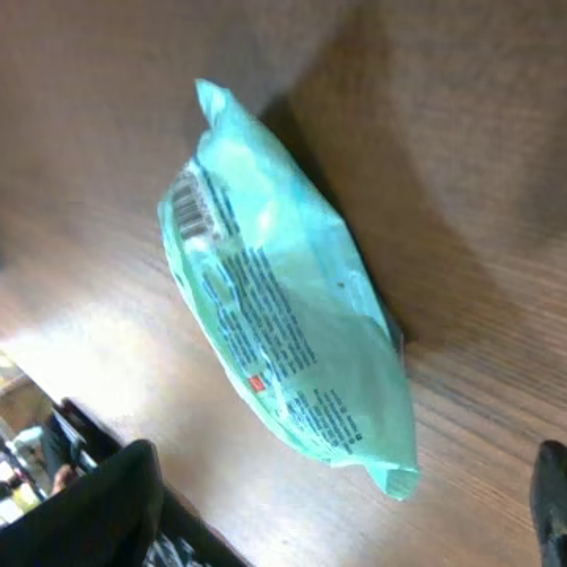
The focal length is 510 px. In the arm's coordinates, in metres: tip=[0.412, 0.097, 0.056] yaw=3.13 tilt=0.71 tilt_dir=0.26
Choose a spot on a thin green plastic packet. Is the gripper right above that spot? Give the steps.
Thin green plastic packet: pixel (265, 260)
Going straight down, the gripper lands at: (494, 308)
Gap right in the image ≈ -0.049 m
Gap up in the image ≈ 0.011 m
Image right, in the arm's axes = (cos(yaw), sin(yaw)) = (cos(3.13), sin(3.13)) = (-1.000, 0.012)
Image up, in the arm's axes = (-sin(yaw), cos(yaw)) = (-0.012, -1.000)
Move = gap right * image right + gap up * image up = -0.049 * (-1.000, 0.012) + 0.011 * (-0.012, -1.000) = (0.049, -0.012) m
Target = tip + move = (0.412, 0.097) + (0.049, -0.012) = (0.461, 0.085) m
Distance to move = sqrt(0.049^2 + (-0.012)^2) = 0.050 m
Lined up (within 0.02 m)? 0.050 >= 0.02, so no
